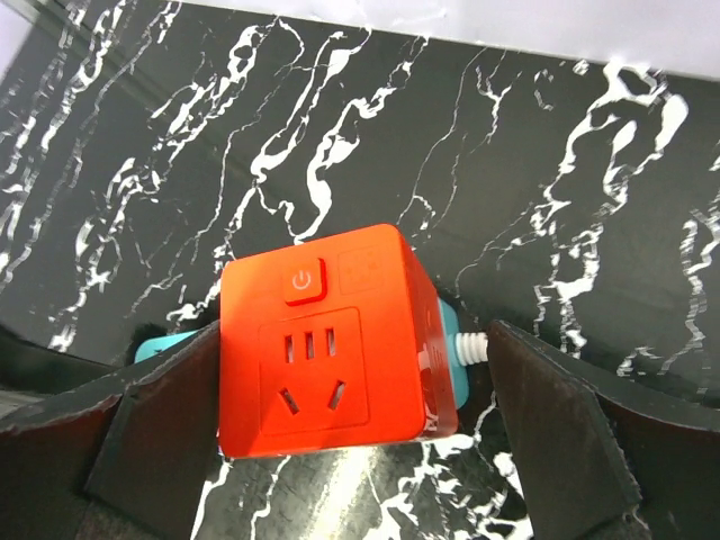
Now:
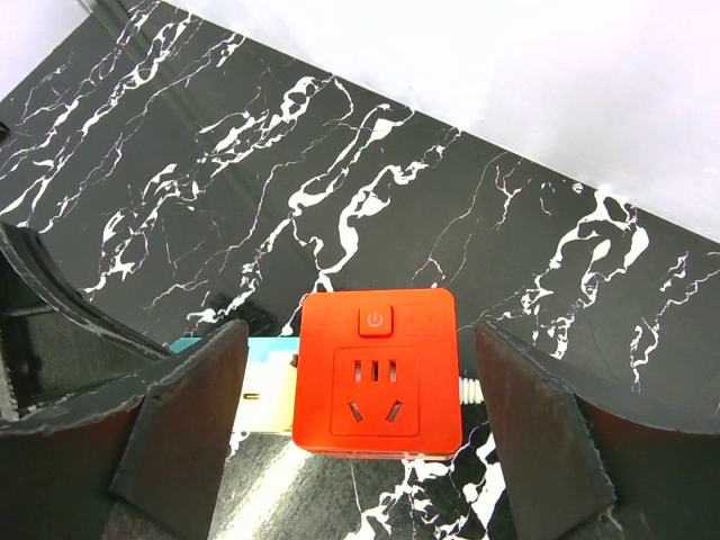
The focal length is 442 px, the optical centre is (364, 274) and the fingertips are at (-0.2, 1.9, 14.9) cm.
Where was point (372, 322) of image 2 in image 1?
[298, 284]
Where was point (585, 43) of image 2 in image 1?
out of view
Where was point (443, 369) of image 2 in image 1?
[394, 330]
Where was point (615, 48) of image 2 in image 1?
out of view
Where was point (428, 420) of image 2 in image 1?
[378, 400]
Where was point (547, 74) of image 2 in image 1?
out of view
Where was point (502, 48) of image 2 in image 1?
out of view
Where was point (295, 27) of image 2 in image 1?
out of view
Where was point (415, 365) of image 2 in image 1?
[357, 330]
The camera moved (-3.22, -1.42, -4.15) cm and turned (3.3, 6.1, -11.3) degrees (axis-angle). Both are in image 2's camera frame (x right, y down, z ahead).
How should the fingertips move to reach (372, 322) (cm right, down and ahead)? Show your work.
In image 1: (298, 284)
Lens distortion: small
Corrected for the turn = (298, 284) rotated by (-3.3, -6.1, 11.3) degrees = (246, 292)
Shift in x = 246 - 372 = -126 px
Pixels from centre = 246 - 364 = -118 px
Depth = (focal length × move right - pixels from centre × move ahead) / shift = (442 × (-3.22) - (-118) × (-4.15)) / (-126) = (-1423.24 - 489.7) / (-126) = -1912.94 / (-126) = 15.2 cm
Right of the camera = (x - centre x) × depth / focal length = (372 - 364) × 15.2 / 442 = 0.3 cm
Down from the camera = (y - centre y) × depth / focal length = (322 - 274) × 15.2 / 442 = 1.7 cm
Offset = (right, down, depth) - fingertips = (0.3, 1.7, 15.2) - (-0.2, 1.9, 14.9) = (0.5, -0.2, 0.3) cm
Between the fingers? yes
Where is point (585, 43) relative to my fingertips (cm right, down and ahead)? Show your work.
In image 1: out of view, so can't triangulate
Depth ≈ 19.1 cm
Right of the camera ≈ 9.7 cm
Down from the camera ≈ -10.2 cm
Offset = (right, down, depth) - fingertips = (9.7, -10.2, 19.1) - (-0.2, 1.9, 14.9) = (9.9, -12.1, 4.2) cm
Between the fingers? no
